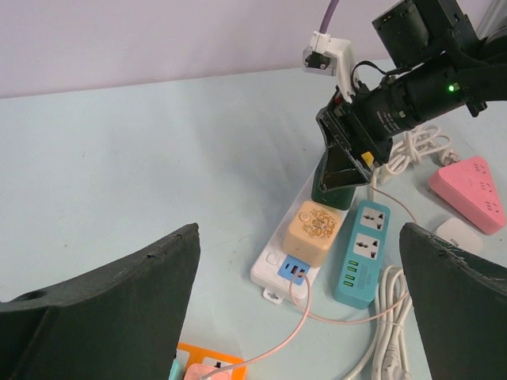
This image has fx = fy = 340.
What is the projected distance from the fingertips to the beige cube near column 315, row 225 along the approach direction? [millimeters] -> 155 millimeters
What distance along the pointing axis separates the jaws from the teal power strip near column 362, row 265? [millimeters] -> 136 millimeters
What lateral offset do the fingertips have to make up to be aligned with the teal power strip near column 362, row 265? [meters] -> right: 0.082 meters
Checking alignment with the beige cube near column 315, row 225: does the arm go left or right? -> right
